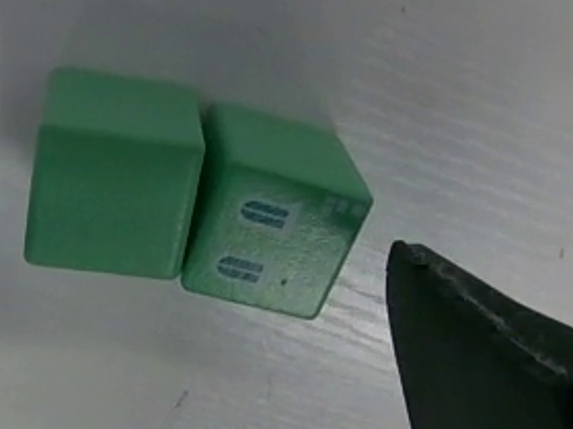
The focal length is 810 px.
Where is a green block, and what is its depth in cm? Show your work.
Position in the image: (118, 165)
Opposite edges: (100, 272), (131, 79)
Span in pixels = √((131 - 100)² + (272 - 79)²) = 195 px
Real span ≈ 3.8 cm
Distance = focal length × real span / span in pixels = 810 × 3.8 / 195 = 15.8 cm
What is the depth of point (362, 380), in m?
0.207
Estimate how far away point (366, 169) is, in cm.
18.0
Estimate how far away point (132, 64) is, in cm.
16.6
